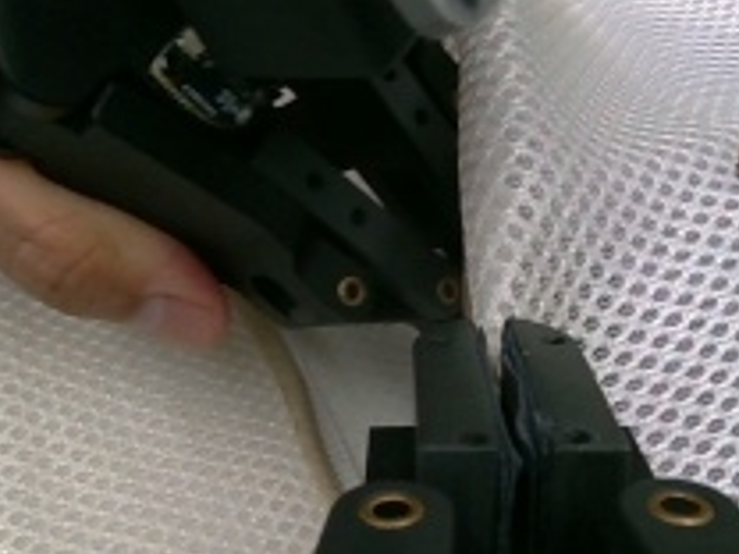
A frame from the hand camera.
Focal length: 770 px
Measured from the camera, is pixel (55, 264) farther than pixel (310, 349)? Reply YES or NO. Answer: NO
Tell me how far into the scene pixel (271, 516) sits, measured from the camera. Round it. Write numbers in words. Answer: sixteen centimetres
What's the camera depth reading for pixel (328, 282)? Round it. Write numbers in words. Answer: thirteen centimetres
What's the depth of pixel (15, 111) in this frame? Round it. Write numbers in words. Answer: eleven centimetres
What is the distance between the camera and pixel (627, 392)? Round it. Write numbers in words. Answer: fourteen centimetres
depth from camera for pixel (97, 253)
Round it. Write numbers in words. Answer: twelve centimetres
